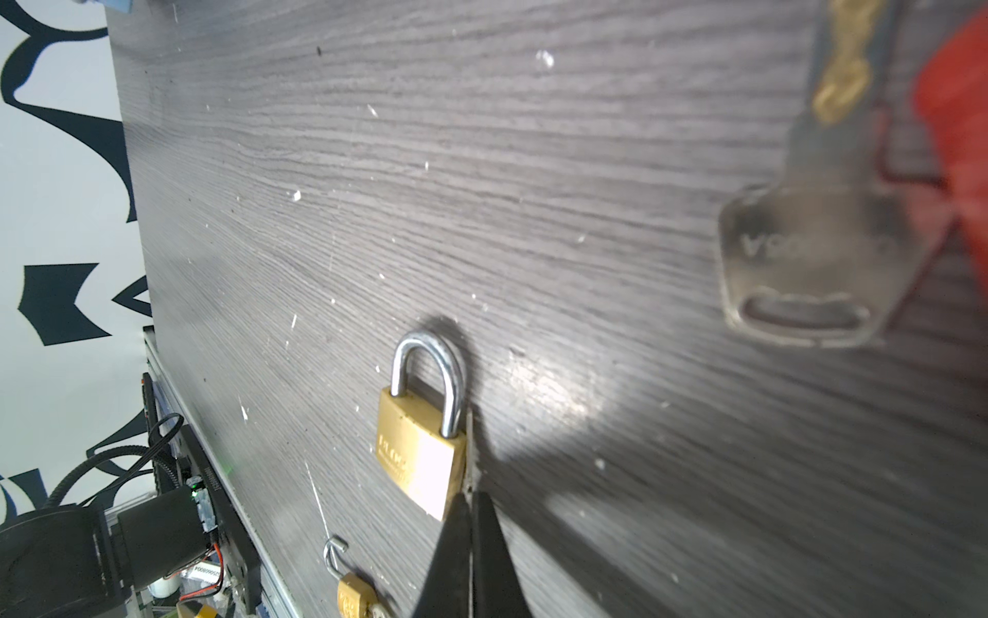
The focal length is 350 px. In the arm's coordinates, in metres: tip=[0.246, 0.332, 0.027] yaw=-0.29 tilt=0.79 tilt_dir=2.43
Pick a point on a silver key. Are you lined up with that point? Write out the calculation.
Silver key: at (831, 239)
Spot straight below the gripper: (492, 491)
Offset right in the picture ≈ 0.063 m
Offset up in the picture ≈ 0.067 m
Picture right, in the arm's axes = (cos(yaw), sin(yaw)) = (cos(-0.29), sin(-0.29)) = (0.958, -0.286)
Picture up, in the arm's axes = (-sin(yaw), cos(yaw)) = (0.286, 0.958)
Move = offset right × picture right + offset up × picture up = 0.063 × (0.958, -0.286) + 0.067 × (0.286, 0.958) = (0.080, 0.046) m
Goal = tip + move = (0.246, 0.332) + (0.080, 0.046) = (0.326, 0.378) m
Distance to move = √(0.080² + 0.046²) = 0.092 m
Lined up (within 0.02 m)? 0.092 ≥ 0.02, so no
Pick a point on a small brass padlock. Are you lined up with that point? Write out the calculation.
Small brass padlock: at (355, 593)
Spot straight below the gripper: (492, 491)
Offset right in the picture ≈ -0.071 m
Offset up in the picture ≈ -0.079 m
Picture right, in the arm's axes = (cos(yaw), sin(yaw)) = (cos(-0.29), sin(-0.29)) = (0.958, -0.286)
Picture up, in the arm's axes = (-sin(yaw), cos(yaw)) = (0.286, 0.958)
Move = offset right × picture right + offset up × picture up = -0.071 × (0.958, -0.286) + (-0.079) × (0.286, 0.958) = (-0.091, -0.055) m
Goal = tip + move = (0.246, 0.332) + (-0.091, -0.055) = (0.155, 0.277) m
Distance to move = √((-0.091)² + (-0.055)²) = 0.106 m
Lined up (within 0.02 m)? 0.106 ≥ 0.02, so no
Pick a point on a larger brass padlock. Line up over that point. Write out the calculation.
Larger brass padlock: at (420, 436)
Spot straight below the gripper: (492, 491)
Offset right in the picture ≈ -0.019 m
Offset up in the picture ≈ 0.014 m
Picture right, in the arm's axes = (cos(yaw), sin(yaw)) = (cos(-0.29), sin(-0.29)) = (0.958, -0.286)
Picture up, in the arm's axes = (-sin(yaw), cos(yaw)) = (0.286, 0.958)
Move = offset right × picture right + offset up × picture up = -0.019 × (0.958, -0.286) + 0.014 × (0.286, 0.958) = (-0.014, 0.019) m
Goal = tip + move = (0.246, 0.332) + (-0.014, 0.019) = (0.232, 0.351) m
Distance to move = √((-0.014)² + 0.019²) = 0.024 m
Lined up already (within 0.02 m)? 0.024 ≥ 0.02, so no
